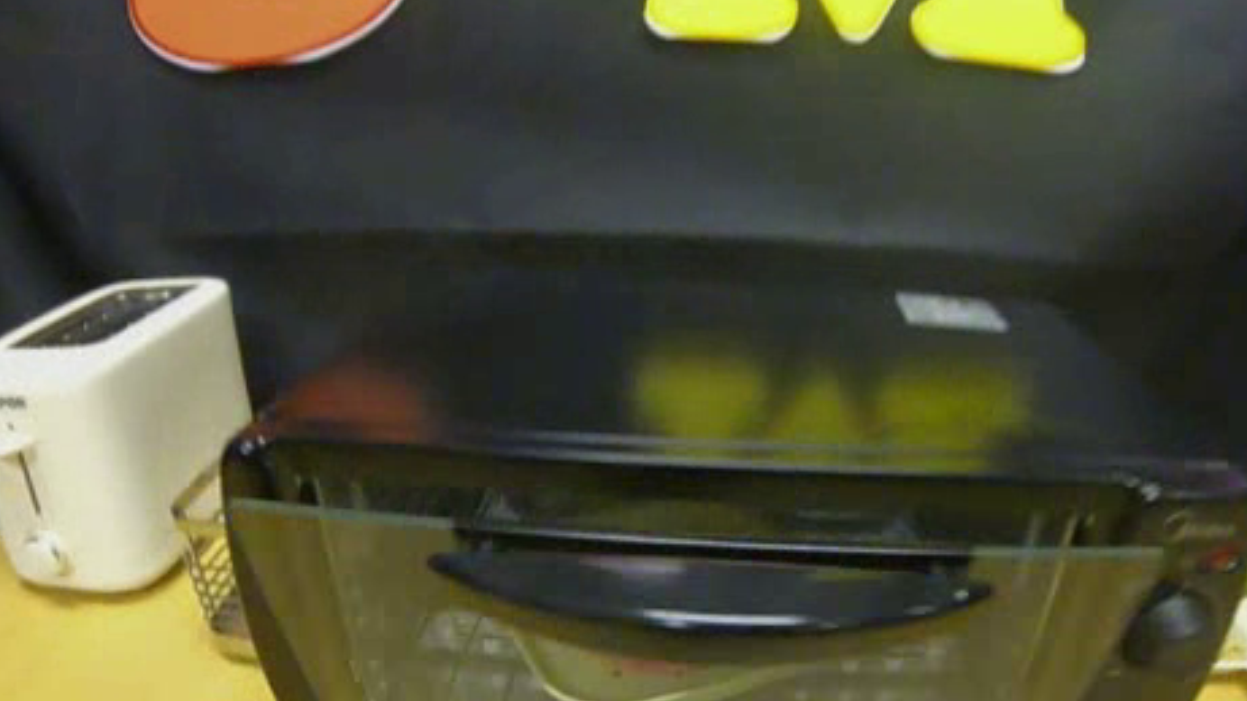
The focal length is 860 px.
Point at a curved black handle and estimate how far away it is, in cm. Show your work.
Position in the image: (626, 602)
Endpoints: (478, 594), (929, 621)
Size in pixels = √((929 − 478)² + (621 − 594)²) = 452 px
Actual size ≈ 11.6 cm
Depth = focal length × actual size / size in pixels = 860 × 11.6 / 452 = 22.1 cm
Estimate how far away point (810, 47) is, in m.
0.541
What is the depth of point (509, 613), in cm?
21.7
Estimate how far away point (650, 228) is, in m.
0.582
